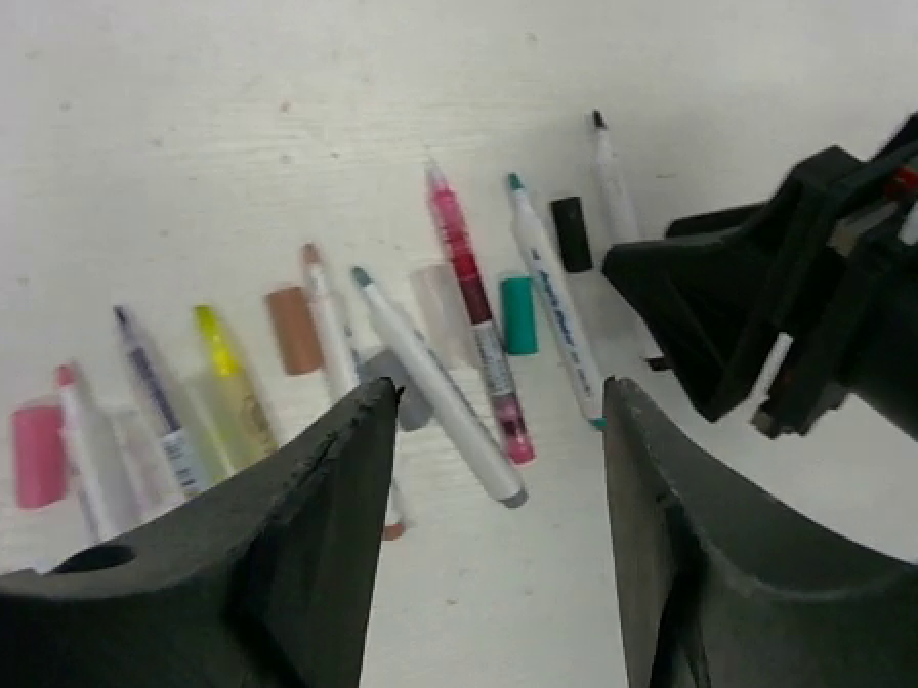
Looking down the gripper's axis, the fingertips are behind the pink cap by 0.044 meters.
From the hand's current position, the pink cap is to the left.
